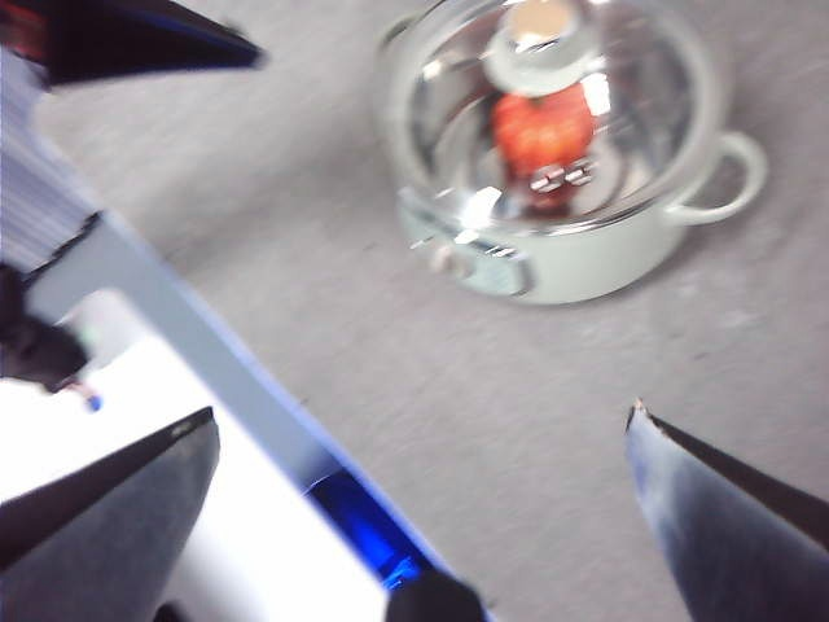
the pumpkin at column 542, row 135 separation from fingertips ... 36 cm.
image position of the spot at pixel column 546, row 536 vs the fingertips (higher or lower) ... Lower.
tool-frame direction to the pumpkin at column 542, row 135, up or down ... Up.
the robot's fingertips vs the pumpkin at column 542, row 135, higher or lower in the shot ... Lower.
